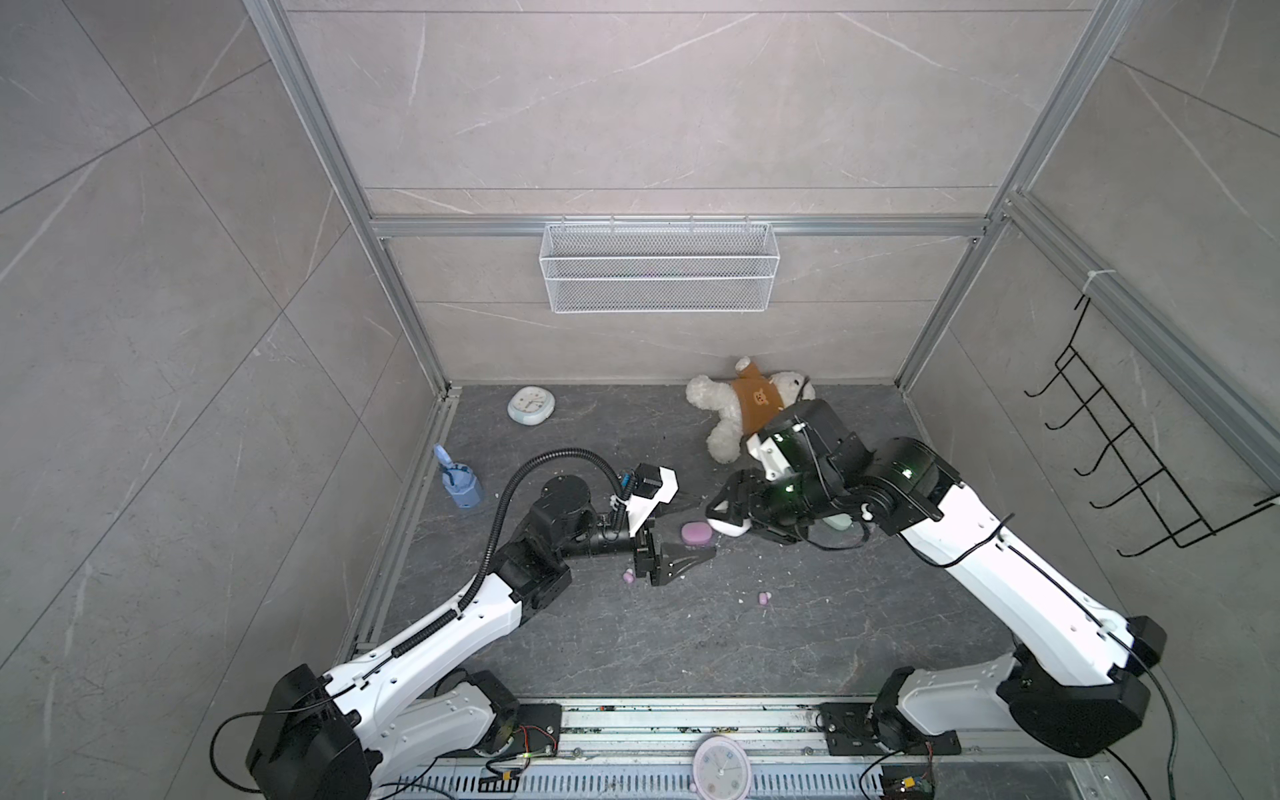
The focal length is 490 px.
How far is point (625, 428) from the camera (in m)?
1.14
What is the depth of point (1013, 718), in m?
0.47
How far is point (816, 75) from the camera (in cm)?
76.0
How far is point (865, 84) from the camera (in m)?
0.77
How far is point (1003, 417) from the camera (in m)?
0.95
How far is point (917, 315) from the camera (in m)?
1.11
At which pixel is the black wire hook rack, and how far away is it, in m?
(1186, 528), 0.590 m
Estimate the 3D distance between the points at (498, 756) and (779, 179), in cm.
105.8
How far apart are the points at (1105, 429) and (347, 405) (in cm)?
124.5
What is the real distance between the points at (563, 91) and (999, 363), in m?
0.94
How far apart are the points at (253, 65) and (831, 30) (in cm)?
83.8
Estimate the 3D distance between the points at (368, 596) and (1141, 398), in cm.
131.1
